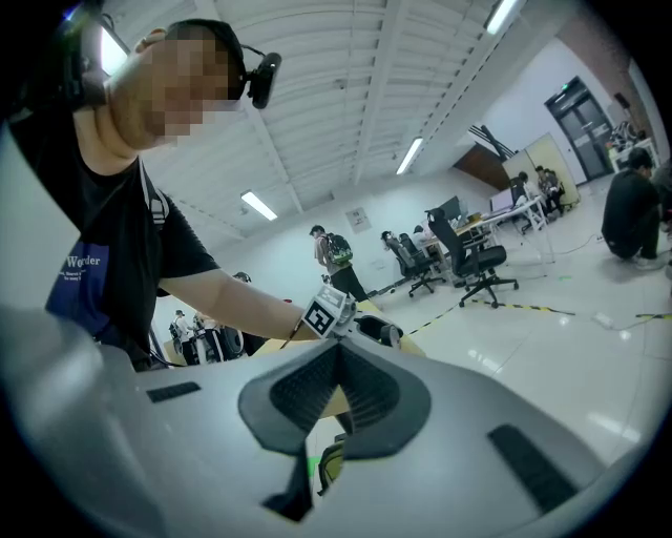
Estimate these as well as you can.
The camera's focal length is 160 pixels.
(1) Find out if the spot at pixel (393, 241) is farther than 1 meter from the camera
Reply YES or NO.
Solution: YES
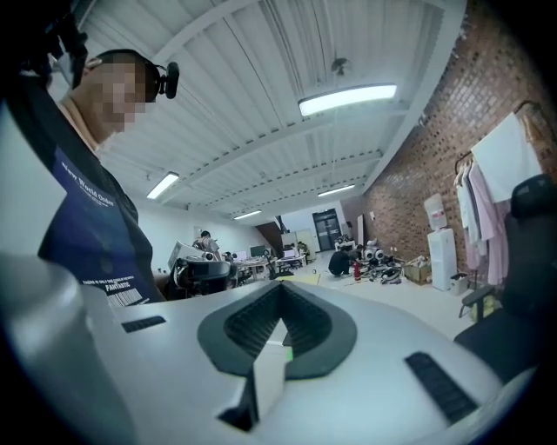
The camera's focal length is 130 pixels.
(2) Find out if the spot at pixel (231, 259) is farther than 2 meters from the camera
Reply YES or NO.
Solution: YES
